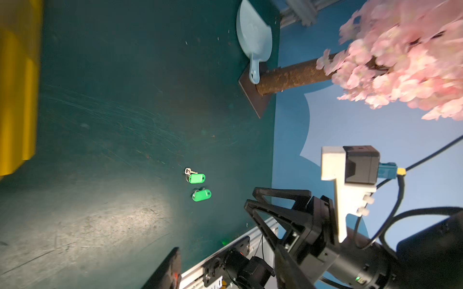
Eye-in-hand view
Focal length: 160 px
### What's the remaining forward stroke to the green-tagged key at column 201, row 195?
26.6 cm

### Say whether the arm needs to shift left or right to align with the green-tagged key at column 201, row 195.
Left

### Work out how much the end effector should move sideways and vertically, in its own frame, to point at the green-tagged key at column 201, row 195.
Left 6.9 cm, down 18.8 cm

